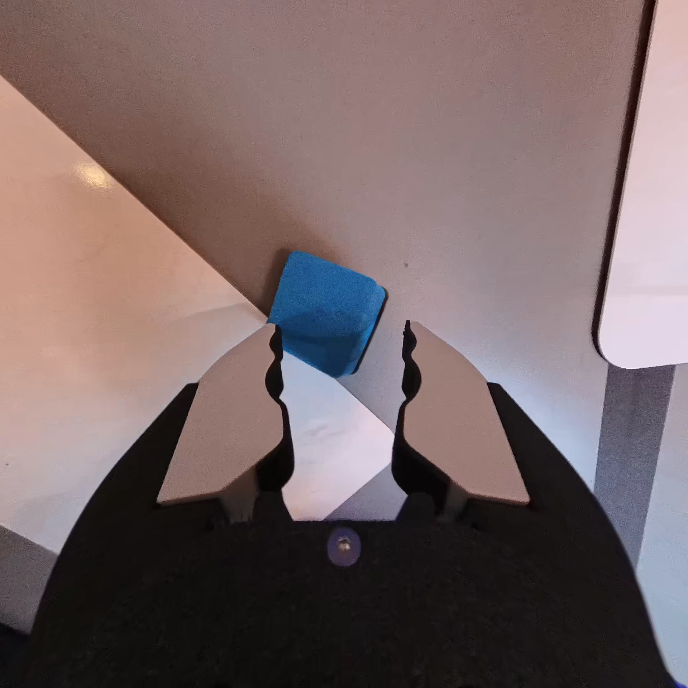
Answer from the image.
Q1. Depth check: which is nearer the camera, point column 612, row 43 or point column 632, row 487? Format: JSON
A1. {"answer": "point column 612, row 43"}

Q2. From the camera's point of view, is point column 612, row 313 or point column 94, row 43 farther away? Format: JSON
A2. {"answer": "point column 612, row 313"}

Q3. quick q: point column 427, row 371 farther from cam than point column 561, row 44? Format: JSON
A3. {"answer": false}

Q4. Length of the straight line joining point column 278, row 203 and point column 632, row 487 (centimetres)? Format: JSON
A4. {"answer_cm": 32.6}

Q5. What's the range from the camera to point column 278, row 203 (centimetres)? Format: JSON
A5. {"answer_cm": 15.0}

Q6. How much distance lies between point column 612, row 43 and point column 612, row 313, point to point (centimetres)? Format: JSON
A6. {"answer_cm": 13.6}

